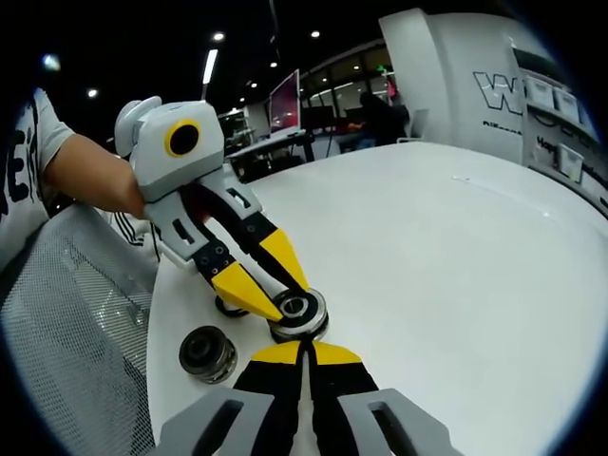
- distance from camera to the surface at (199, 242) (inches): 4.8
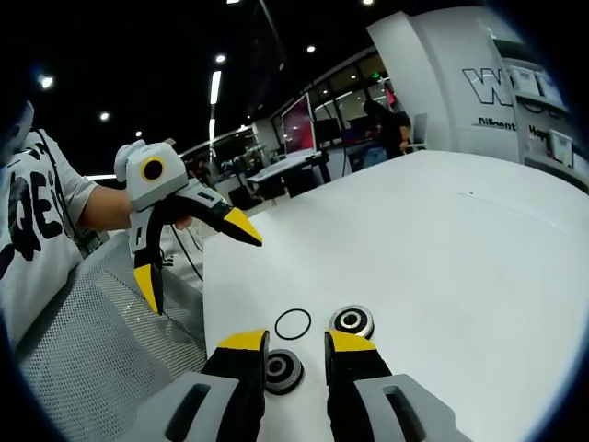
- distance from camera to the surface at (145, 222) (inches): 6.6
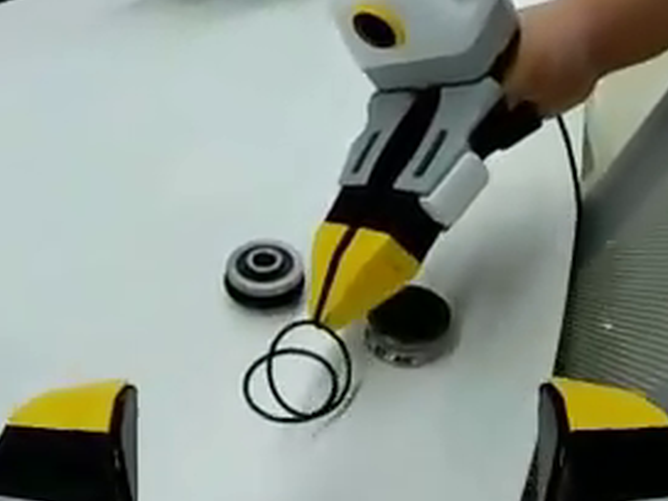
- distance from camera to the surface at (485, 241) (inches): 12.9
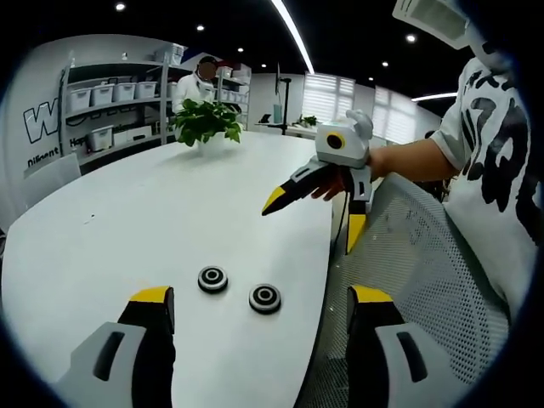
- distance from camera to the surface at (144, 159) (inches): 31.4
